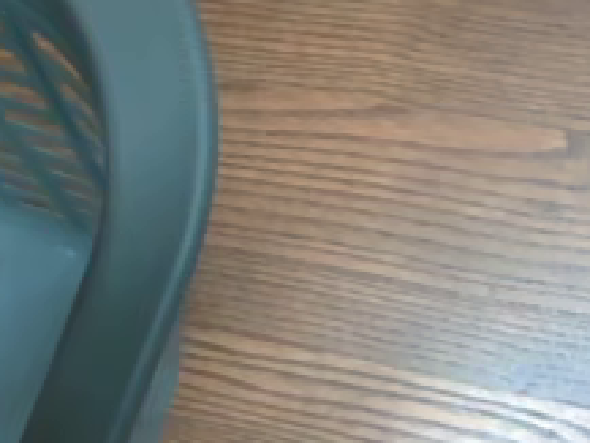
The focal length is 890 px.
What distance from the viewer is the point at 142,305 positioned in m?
0.14

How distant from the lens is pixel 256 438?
0.40 meters

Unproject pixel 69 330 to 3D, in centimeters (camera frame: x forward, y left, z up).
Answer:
(13.3, 3.5, -1.7)

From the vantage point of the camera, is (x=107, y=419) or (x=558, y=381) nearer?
(x=107, y=419)

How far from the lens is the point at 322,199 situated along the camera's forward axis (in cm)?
42.4

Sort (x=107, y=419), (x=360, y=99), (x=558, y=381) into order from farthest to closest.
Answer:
(x=360, y=99) → (x=558, y=381) → (x=107, y=419)

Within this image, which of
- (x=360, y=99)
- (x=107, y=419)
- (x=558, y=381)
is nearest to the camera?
(x=107, y=419)

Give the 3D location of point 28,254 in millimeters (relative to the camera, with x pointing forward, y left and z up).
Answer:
(412, 128, -16)

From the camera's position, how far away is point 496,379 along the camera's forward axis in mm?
402

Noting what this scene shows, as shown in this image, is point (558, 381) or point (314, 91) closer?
point (558, 381)

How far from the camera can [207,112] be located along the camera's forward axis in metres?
0.14

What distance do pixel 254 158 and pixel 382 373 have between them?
11.8 centimetres

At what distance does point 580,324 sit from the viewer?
1.332 ft

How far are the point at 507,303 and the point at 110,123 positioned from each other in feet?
0.98

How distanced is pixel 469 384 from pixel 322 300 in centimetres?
7.4

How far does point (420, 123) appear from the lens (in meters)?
0.43

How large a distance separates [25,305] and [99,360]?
0.29 metres

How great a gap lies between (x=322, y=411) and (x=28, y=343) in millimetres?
140

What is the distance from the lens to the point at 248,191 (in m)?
0.43

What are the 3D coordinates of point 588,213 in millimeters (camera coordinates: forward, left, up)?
(417, -130, 3)

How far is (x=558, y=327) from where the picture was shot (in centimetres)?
40.6

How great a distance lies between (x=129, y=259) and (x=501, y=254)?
30.2 centimetres
